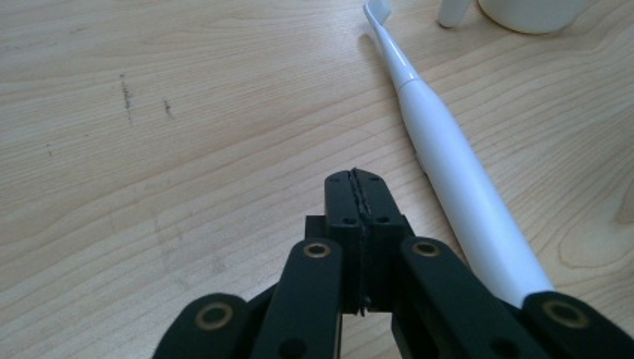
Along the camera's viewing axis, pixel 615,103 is 8.0 inches out.
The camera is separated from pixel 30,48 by 8.1 inches.
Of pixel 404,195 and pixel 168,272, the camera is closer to pixel 168,272.
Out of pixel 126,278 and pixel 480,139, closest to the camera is pixel 126,278.
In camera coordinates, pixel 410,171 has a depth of 6.8 inches.
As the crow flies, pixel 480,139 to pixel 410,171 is 1.9 inches.
